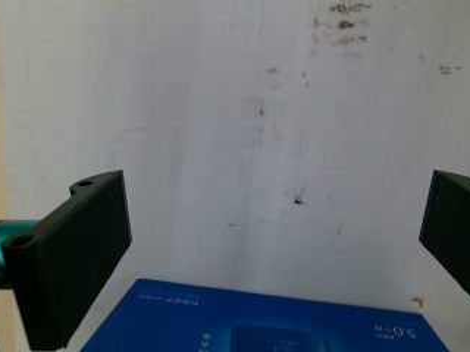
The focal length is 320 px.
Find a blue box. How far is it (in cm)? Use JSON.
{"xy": [169, 317], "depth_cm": 23.3}
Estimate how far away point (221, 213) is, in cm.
26.0
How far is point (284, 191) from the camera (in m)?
0.254
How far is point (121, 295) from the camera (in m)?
0.280
